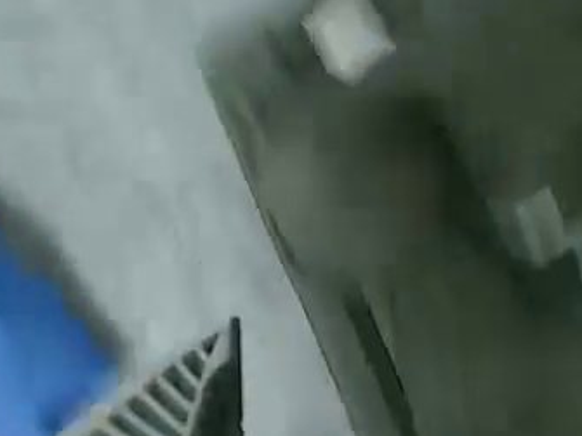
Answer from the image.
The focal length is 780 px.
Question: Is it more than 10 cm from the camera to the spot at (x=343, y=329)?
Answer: yes

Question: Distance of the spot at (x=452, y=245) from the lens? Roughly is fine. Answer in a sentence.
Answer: The depth is 23 cm.

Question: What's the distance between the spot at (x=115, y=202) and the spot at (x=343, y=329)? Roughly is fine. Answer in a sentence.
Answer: They're about 8 cm apart.

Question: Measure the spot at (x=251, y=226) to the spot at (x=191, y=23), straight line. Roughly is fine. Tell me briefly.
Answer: About 6 cm.

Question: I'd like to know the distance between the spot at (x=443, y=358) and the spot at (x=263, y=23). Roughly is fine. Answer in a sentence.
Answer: The distance is about 11 cm.

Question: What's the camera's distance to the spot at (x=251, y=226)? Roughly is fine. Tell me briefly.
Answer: Roughly 23 cm from the viewpoint.

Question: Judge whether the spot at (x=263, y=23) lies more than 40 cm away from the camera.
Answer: no

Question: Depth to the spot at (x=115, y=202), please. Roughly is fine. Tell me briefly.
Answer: Close to 23 cm.

